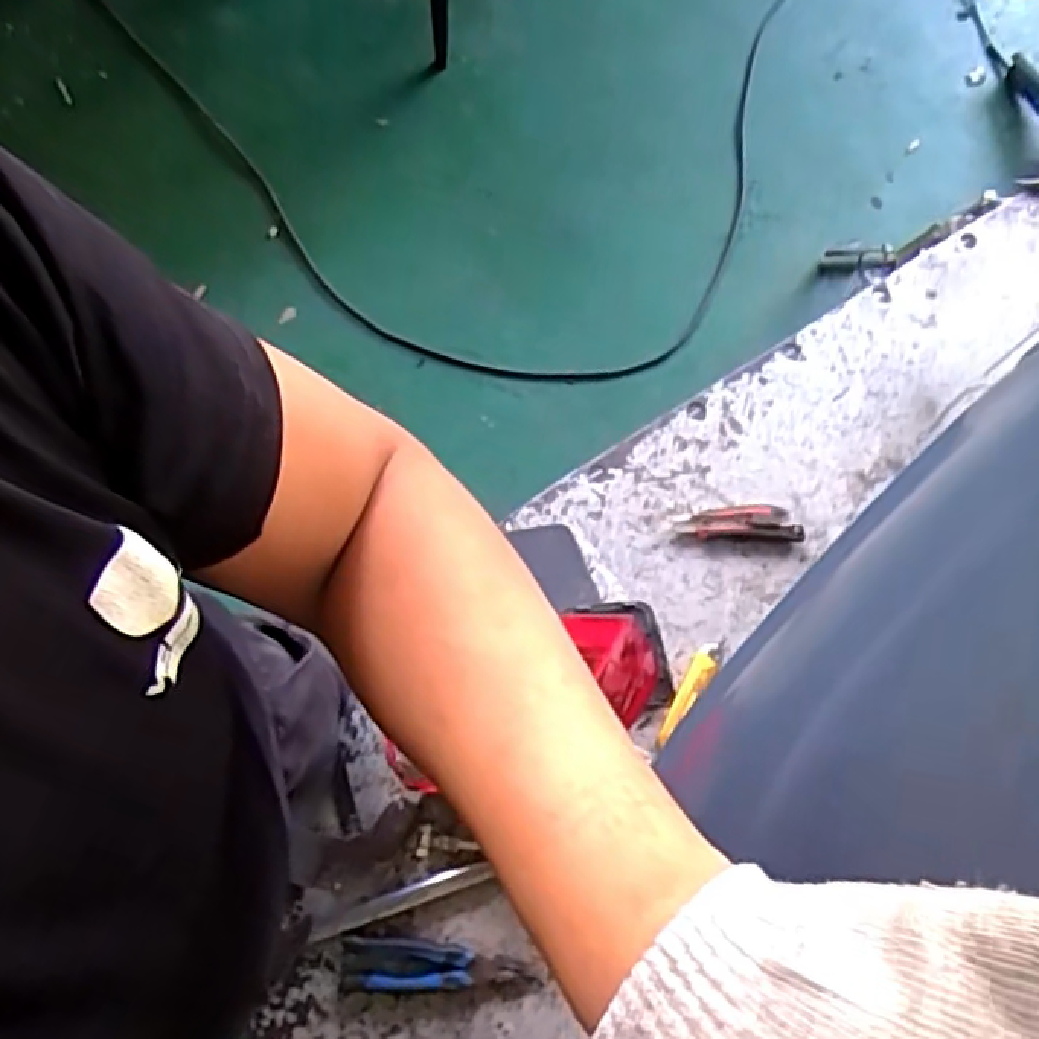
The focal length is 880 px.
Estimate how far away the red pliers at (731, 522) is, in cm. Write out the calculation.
Edges: (674, 526), (805, 530)
Actual size across the line of sight ≈ 15.5 cm
Size in pixels = sqrt((805 - 674)^2 + (530 - 526)^2) = 131 px
Depth = focal length * actual size / size in pixels = 880 * 15.5 / 131 = 104.1 cm
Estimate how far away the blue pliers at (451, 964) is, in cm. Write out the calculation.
Edges: (340, 968), (537, 978)
Actual size across the line of sight ≈ 20.5 cm
Size in pixels = sqrt((537 - 340)^2 + (978 - 968)^2) = 197 px
Depth = focal length * actual size / size in pixels = 880 * 20.5 / 197 = 91.6 cm
